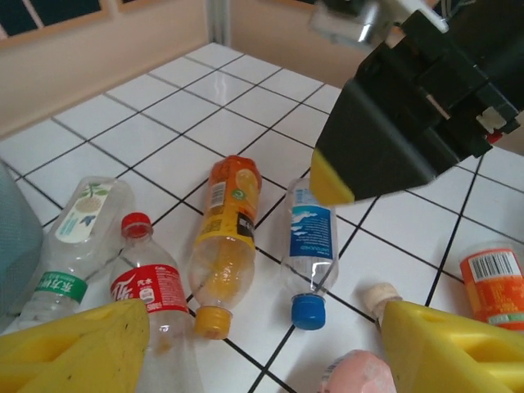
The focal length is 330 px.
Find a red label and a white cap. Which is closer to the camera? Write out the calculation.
Red label: at (151, 282), depth: about 27.1 cm
White cap: at (382, 291), depth: about 31.1 cm
Comparison: 27.1 < 31.1
Answer: red label
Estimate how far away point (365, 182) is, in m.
0.15
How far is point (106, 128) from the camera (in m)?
0.51
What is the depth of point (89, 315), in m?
0.08
